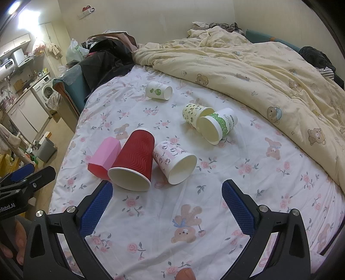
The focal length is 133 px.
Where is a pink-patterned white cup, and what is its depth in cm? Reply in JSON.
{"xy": [173, 160], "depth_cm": 22.7}
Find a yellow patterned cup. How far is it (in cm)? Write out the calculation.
Location: (193, 113)
Endpoints: (188, 123), (201, 105)
Size in pixels = √((201 - 188)² + (123 - 105)²) = 22 px
True size ≈ 5.5 cm
Depth = focal length · true size / size in pixels = 133 · 5.5 / 22 = 33.2 cm
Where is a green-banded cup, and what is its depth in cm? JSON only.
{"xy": [215, 127], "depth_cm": 26.5}
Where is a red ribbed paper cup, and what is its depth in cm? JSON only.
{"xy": [134, 159], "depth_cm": 23.3}
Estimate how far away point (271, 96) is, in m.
0.281
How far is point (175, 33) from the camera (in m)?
1.096
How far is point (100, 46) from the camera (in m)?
0.795
